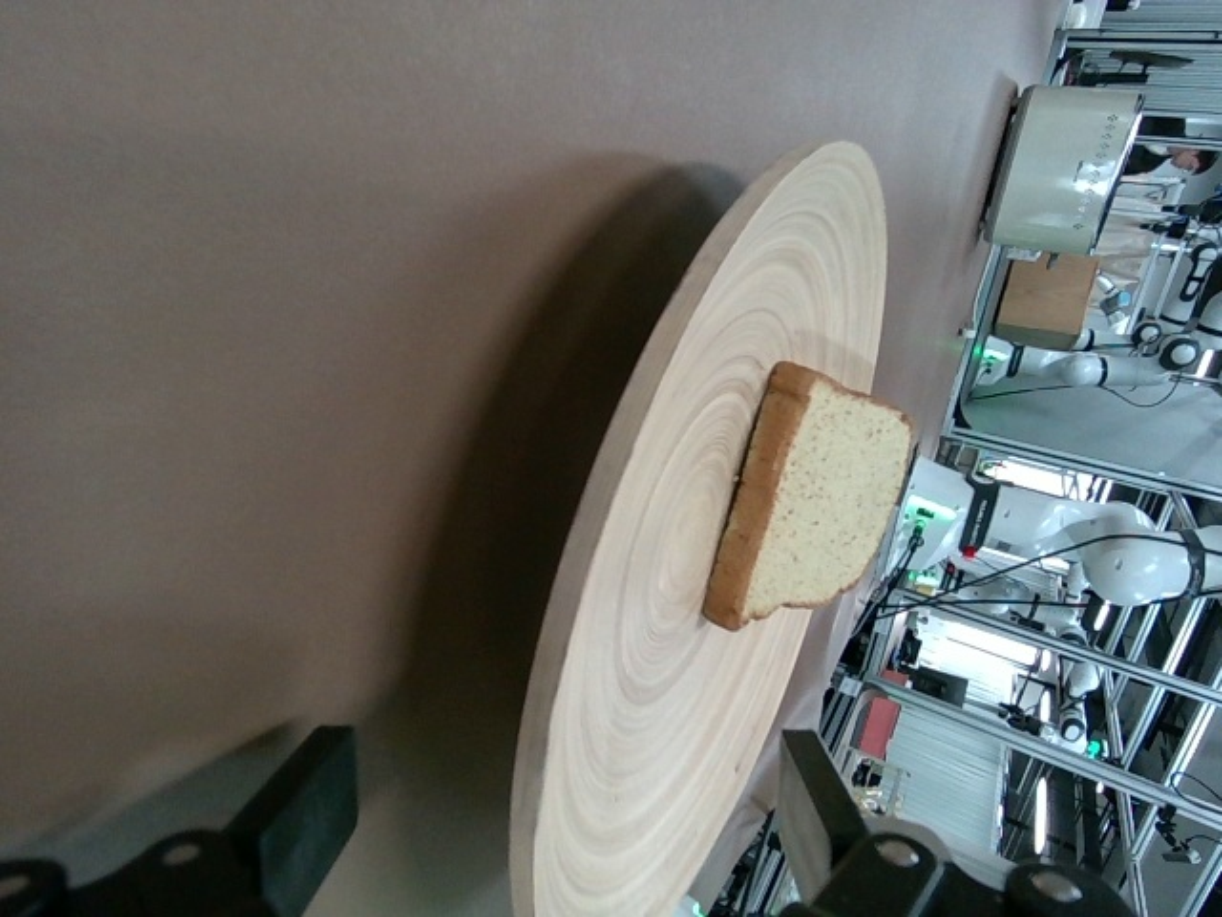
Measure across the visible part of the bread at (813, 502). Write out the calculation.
True size ≈ 10.3 cm
Edges: (781, 608), (849, 389)
Size in the image = √((849 − 781)² + (608 − 389)²) = 229 px
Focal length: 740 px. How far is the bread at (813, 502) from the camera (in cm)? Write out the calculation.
Distance from the camera = focal length × true size / size in the image = 740 × 10.3 / 229 = 33.3 cm
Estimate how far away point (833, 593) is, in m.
0.377
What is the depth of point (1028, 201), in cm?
119.9
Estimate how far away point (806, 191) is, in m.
0.223
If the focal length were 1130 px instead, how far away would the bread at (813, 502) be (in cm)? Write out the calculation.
Distance from the camera = focal length × true size / size in the image = 1130 × 10.3 / 229 = 50.8 cm
